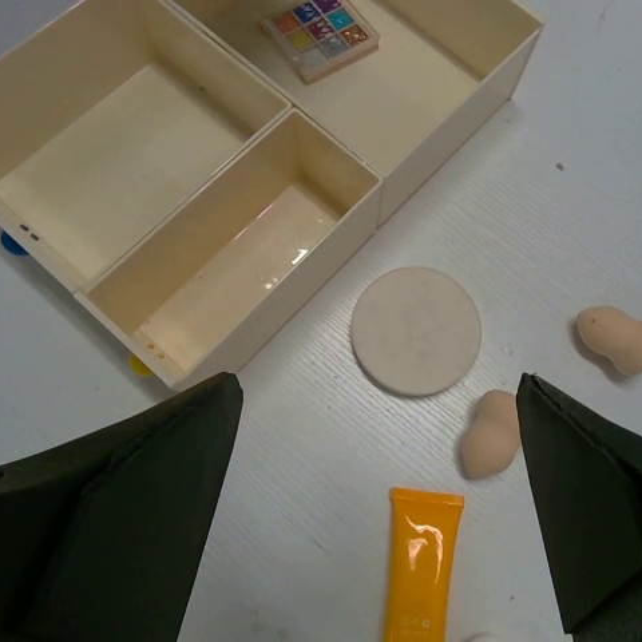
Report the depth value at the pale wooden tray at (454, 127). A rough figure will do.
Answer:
about 14 inches
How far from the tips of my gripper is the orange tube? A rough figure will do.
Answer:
about 8 inches
